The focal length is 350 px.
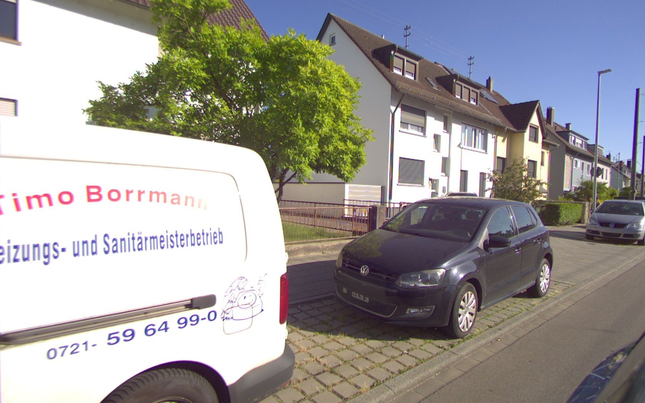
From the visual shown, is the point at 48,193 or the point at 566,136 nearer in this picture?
the point at 48,193

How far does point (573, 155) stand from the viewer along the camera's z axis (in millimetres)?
38583

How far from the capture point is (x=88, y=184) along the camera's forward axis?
1574 mm

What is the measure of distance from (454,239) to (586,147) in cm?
4715

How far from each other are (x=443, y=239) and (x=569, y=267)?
505 cm

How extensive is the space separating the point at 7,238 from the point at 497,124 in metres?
28.3

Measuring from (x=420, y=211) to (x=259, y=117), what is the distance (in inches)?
160

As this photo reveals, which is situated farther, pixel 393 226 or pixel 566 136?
pixel 566 136

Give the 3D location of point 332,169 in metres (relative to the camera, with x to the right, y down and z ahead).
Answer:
(0.31, -0.88, 10.20)

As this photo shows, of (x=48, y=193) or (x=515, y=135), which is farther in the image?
(x=515, y=135)

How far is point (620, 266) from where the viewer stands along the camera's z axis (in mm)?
7796

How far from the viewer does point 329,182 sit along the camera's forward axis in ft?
55.0

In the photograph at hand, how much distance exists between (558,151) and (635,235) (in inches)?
1209

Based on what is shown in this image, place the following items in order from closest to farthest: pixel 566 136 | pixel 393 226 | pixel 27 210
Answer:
pixel 27 210 → pixel 393 226 → pixel 566 136

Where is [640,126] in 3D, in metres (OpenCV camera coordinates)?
(24.65, -5.63, 27.39)

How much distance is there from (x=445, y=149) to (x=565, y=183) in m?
24.3

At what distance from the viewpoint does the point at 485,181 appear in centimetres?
2482

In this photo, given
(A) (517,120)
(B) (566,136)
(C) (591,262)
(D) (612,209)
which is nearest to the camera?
(C) (591,262)

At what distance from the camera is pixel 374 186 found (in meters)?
17.5

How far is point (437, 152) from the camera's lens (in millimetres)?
20788

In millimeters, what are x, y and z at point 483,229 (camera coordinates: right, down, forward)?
(1906, 319, 4167)

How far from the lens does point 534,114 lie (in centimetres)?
2667

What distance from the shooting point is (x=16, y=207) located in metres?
1.38
